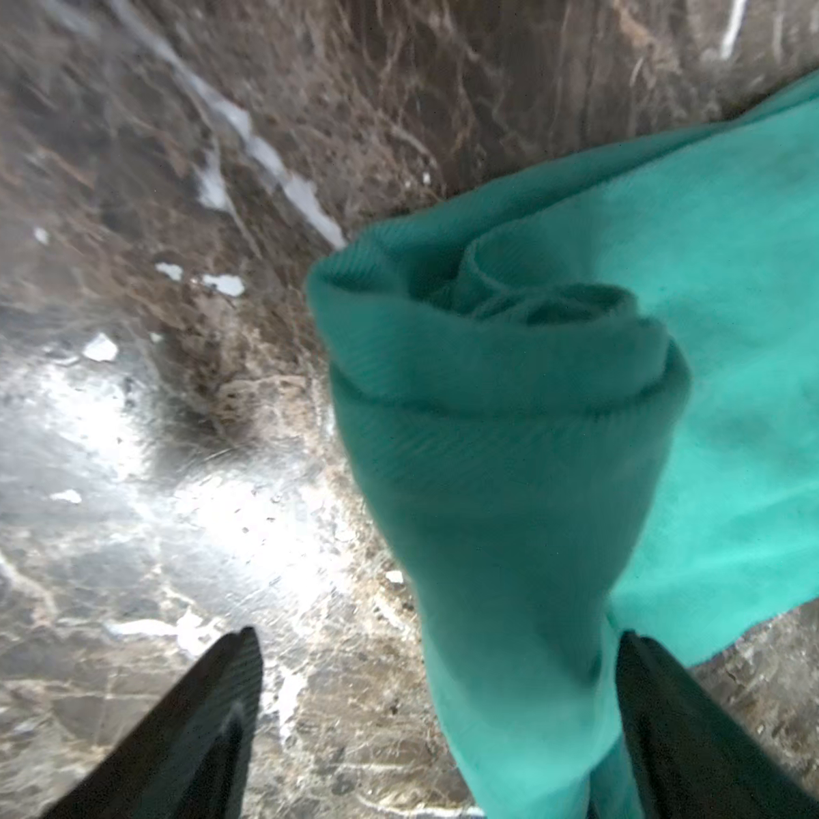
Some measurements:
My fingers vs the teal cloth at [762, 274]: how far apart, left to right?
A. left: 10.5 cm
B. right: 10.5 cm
B.

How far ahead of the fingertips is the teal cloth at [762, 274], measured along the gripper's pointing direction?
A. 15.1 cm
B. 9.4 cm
B.

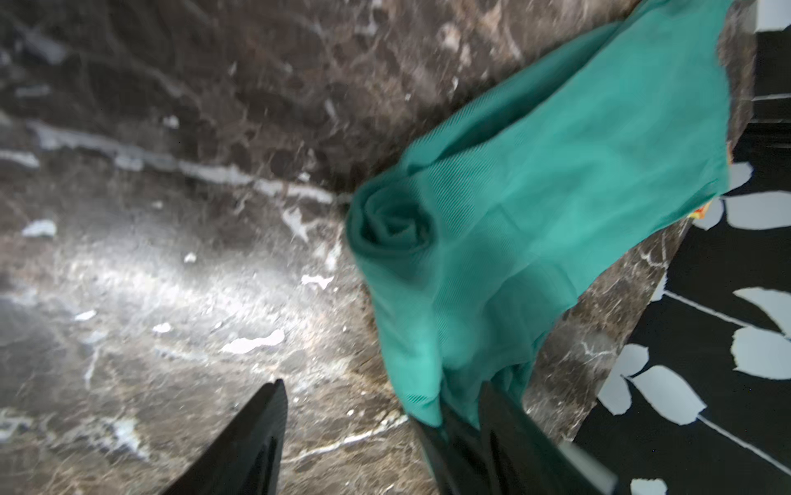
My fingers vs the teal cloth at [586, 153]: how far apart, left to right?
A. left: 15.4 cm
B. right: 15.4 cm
B.

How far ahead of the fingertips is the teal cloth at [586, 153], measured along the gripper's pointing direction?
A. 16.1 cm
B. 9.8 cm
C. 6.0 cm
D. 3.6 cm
A.

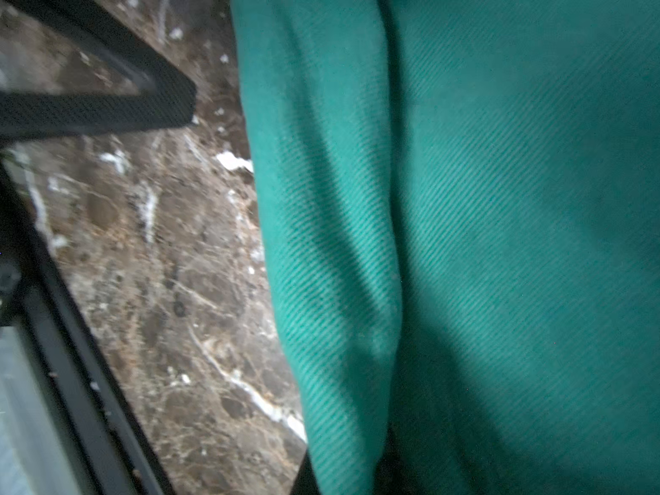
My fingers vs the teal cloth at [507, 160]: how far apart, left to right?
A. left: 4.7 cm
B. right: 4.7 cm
B.

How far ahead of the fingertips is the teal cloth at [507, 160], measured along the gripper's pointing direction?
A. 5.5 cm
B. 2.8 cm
B.

